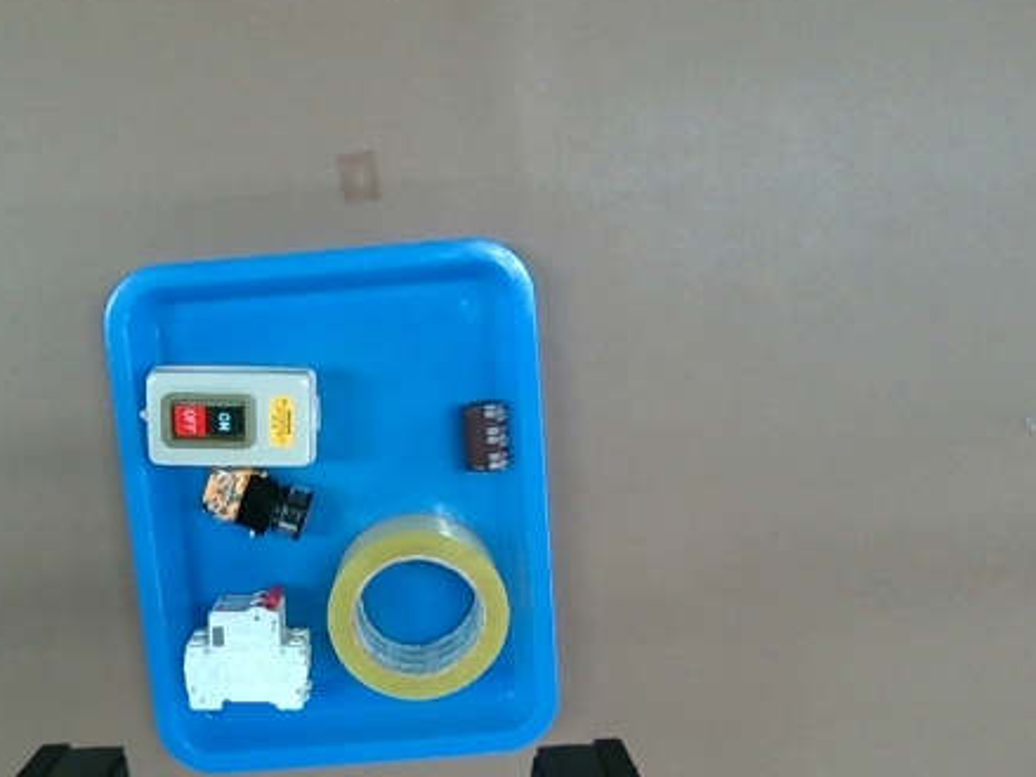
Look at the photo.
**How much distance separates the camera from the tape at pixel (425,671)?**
~58.0 cm

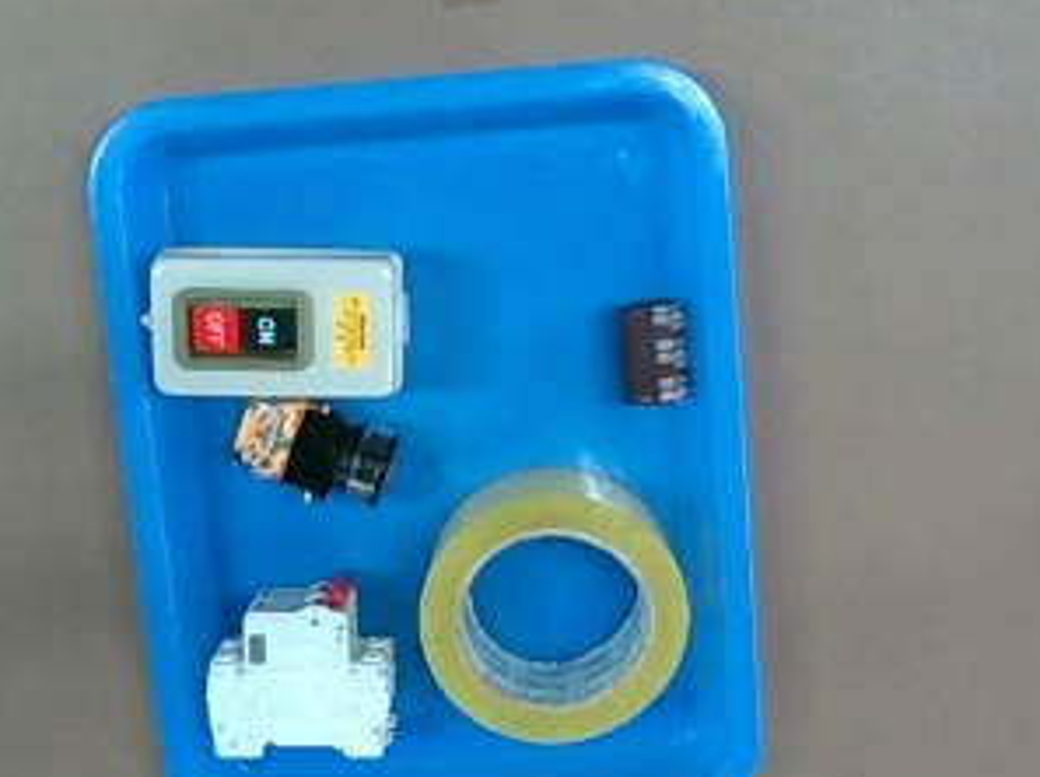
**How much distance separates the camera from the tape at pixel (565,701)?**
~58.1 cm

